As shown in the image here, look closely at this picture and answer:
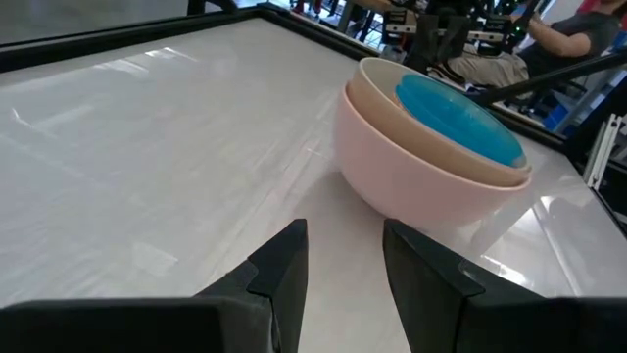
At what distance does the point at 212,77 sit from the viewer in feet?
1.37

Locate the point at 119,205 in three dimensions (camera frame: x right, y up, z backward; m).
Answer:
(-0.139, -0.018, -0.223)

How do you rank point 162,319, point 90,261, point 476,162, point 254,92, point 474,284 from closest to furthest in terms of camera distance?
point 162,319
point 474,284
point 90,261
point 476,162
point 254,92

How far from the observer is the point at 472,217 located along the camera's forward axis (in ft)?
0.83

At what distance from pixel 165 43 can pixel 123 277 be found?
0.38 m

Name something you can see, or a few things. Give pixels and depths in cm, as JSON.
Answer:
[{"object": "cream-beige bowl", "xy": [385, 98], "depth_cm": 23.4}]

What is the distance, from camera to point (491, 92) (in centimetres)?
66.6

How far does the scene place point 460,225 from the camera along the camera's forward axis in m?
0.27

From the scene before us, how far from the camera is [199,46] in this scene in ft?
1.58

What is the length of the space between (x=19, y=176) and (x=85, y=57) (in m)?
0.20

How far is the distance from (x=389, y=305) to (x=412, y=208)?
0.249 feet

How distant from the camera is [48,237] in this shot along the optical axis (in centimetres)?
18.9

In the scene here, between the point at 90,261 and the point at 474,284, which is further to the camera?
the point at 90,261

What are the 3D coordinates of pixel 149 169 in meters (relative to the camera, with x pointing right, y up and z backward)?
(-0.136, 0.009, -0.258)

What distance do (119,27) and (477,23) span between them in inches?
19.45

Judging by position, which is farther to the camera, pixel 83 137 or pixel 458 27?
pixel 458 27

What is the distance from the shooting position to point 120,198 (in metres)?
0.23

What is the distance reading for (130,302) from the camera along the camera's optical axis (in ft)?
0.12
